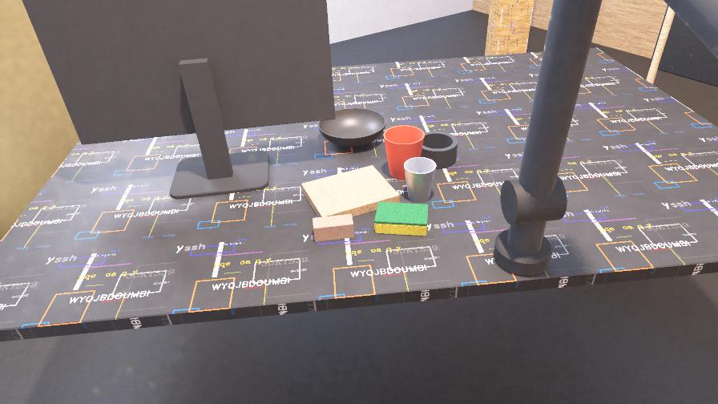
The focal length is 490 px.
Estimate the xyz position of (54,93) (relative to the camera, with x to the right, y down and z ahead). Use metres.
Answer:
(-1.050, -0.374, 1.700)

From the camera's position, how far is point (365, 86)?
156.7cm

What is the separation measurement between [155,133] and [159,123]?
0.026 metres

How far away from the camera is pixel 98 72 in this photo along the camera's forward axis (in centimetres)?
98.8

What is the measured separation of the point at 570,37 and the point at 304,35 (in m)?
0.555

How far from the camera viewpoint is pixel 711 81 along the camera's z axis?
173.9 centimetres

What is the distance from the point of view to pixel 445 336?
159.8 cm

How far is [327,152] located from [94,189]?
1.796 feet

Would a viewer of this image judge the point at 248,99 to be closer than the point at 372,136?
Yes

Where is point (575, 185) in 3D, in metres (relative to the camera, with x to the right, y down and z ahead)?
(0.469, -0.036, 1.068)

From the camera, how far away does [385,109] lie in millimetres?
1424

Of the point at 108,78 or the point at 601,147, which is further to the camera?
the point at 601,147

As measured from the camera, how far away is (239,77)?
1.034 m

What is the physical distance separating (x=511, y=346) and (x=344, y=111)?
0.900m

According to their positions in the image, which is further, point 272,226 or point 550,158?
point 272,226

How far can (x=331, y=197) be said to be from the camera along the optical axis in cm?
103.1

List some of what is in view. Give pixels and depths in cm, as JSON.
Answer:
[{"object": "sponge", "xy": [401, 219], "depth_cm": 94.5}, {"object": "cup", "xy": [402, 150], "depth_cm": 105.7}, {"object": "bowl", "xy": [352, 127], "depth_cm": 132.3}, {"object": "box", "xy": [349, 192], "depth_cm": 104.3}]

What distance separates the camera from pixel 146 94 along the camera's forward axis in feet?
3.371
